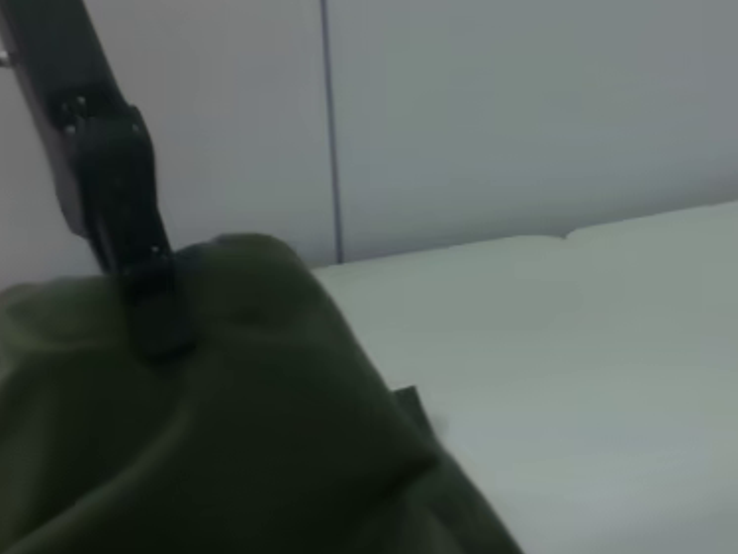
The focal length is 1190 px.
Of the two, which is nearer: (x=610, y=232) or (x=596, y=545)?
(x=596, y=545)

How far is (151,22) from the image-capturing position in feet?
2.526

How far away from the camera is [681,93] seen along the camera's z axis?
0.896 meters

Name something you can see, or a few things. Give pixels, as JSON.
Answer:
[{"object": "shirt", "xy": [198, 533]}]

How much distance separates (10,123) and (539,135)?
0.359 m

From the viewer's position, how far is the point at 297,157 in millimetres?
820

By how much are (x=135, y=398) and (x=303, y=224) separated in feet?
1.437

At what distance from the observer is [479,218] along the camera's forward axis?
2.867 feet

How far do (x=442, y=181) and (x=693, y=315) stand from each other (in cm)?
23.6

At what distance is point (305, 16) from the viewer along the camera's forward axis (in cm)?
79.6

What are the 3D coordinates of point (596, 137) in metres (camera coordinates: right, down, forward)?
(0.169, -0.104, 0.884)

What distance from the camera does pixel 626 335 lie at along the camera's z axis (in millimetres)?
669

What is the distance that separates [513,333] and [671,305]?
103 millimetres

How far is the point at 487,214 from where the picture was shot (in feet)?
2.871

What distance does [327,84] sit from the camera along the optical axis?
0.812 meters

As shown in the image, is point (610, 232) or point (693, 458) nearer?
point (693, 458)

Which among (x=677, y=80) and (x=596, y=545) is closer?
(x=596, y=545)

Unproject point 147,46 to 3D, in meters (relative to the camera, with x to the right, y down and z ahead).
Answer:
(-0.139, -0.145, 0.773)
